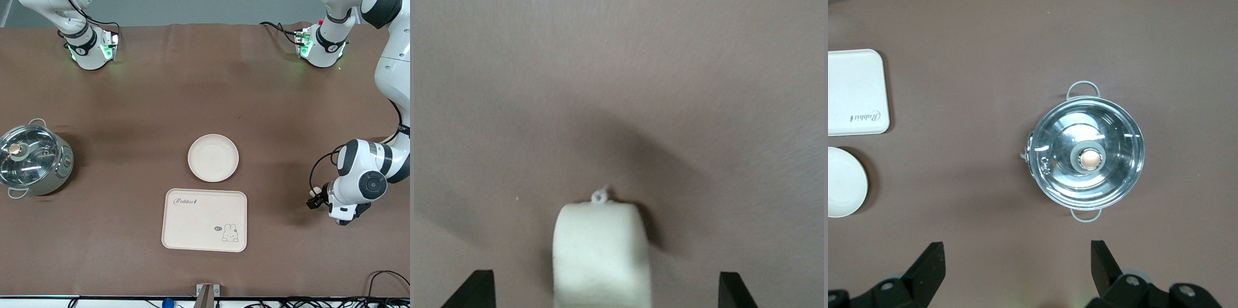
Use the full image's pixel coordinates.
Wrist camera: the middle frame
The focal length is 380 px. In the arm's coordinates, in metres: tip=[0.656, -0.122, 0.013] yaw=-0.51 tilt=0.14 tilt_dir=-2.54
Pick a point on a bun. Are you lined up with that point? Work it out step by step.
Bun: at (603, 279)
Spot straight below the gripper: (606, 294)
Gap right in the picture ≈ 0.001 m
Gap up in the picture ≈ 0.017 m
Picture right, in the arm's axes = (cos(yaw), sin(yaw)) = (cos(-0.51), sin(-0.51)) = (0.873, -0.488)
Picture up, in the arm's axes = (-sin(yaw), cos(yaw)) = (0.488, 0.873)
Move = gap right × picture right + gap up × picture up = 0.001 × (0.873, -0.488) + 0.017 × (0.488, 0.873) = (0.009, 0.014) m
Goal = tip + move = (0.656, -0.122) + (0.009, 0.014) = (0.665, -0.108) m
Distance to move = √(0.009² + 0.014²) = 0.017 m
Lined up (within 0.02 m)? 0.017 < 0.02, so yes
